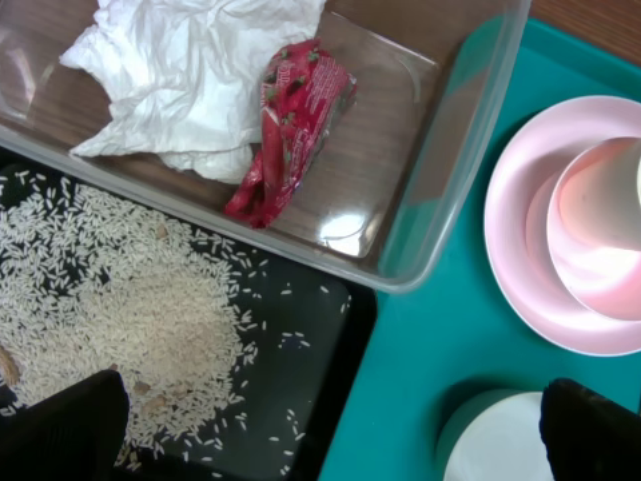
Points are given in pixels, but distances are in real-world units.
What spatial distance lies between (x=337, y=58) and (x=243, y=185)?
13.2cm

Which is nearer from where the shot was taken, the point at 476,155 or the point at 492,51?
the point at 476,155

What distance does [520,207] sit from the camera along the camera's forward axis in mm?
311

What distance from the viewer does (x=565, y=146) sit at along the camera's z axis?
32.0 cm

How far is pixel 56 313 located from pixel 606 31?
0.46 m

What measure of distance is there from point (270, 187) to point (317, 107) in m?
0.06

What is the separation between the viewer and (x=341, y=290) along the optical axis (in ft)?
1.00

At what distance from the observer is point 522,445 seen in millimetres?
305

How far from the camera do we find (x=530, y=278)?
307 millimetres

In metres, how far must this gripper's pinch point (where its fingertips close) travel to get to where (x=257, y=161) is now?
0.17

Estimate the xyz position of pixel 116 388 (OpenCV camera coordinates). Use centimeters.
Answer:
(-4.3, 3.1, 9.3)

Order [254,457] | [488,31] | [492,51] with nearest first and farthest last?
[492,51] < [488,31] < [254,457]

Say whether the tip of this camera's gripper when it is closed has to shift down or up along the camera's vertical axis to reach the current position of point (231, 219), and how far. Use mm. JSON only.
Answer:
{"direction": "up", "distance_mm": 45}

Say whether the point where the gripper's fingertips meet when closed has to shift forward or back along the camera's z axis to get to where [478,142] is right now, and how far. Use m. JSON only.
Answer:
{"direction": "forward", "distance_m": 0.120}

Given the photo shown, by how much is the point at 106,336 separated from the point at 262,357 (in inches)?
4.06

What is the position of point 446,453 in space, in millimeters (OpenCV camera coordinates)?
(88, 149, 298)

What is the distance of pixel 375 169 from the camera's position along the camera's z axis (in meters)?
0.31

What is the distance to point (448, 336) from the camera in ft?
1.02

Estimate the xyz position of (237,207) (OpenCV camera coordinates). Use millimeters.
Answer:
(-46, -18, 241)

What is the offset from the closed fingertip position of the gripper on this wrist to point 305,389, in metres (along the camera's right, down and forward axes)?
(-0.013, 0.069, 0.206)

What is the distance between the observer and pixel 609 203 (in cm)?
24.9

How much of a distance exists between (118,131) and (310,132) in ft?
0.37

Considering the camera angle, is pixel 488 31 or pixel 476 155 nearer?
pixel 476 155

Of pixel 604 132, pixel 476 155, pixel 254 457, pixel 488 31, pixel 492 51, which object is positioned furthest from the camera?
pixel 604 132

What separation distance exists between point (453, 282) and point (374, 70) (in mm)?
164

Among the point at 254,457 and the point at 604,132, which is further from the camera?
the point at 604,132

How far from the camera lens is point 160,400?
0.956 feet
